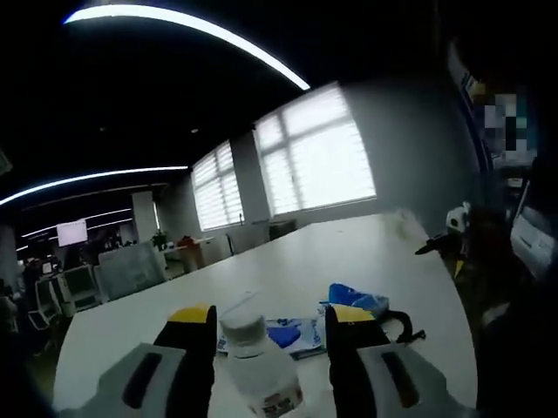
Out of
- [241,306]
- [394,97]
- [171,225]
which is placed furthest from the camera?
[171,225]

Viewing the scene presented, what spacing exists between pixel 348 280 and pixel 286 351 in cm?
31.3

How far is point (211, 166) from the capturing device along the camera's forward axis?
4.231 meters

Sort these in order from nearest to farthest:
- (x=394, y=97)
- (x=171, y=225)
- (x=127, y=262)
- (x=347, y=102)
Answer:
(x=127, y=262) < (x=394, y=97) < (x=347, y=102) < (x=171, y=225)

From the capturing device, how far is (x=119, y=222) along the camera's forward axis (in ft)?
14.004

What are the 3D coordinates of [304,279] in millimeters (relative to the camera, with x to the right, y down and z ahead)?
(97, 195, 599)

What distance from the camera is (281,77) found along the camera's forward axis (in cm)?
221.3

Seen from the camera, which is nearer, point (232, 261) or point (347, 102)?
point (232, 261)

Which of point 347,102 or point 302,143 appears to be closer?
point 347,102

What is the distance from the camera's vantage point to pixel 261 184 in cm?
325.1

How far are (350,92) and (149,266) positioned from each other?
3.041m

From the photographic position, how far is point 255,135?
3150 millimetres

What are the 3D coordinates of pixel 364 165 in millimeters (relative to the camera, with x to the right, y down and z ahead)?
(1160, -735, 2135)

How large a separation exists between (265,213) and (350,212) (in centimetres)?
151.6

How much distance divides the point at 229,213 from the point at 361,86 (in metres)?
3.549

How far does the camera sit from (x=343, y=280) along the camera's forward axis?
504mm

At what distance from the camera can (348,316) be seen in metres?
0.084

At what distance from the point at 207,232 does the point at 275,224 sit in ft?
8.818

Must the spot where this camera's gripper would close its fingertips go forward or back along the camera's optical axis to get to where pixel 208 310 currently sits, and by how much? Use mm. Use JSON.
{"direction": "back", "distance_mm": 32}

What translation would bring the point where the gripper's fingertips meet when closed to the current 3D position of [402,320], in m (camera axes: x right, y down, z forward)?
(0.231, 0.128, 0.115)

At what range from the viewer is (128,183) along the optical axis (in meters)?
4.227

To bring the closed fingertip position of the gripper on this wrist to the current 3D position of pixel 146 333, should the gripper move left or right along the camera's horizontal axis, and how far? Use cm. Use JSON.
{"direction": "left", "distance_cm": 35.3}

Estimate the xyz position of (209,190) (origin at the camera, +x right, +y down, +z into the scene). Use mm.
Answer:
(-1666, -779, 4404)

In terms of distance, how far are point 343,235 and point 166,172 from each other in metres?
5.642

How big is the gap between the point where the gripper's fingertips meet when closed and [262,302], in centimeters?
41.1

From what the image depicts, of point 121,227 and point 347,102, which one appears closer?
point 347,102

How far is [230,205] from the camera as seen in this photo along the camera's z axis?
3.971 m
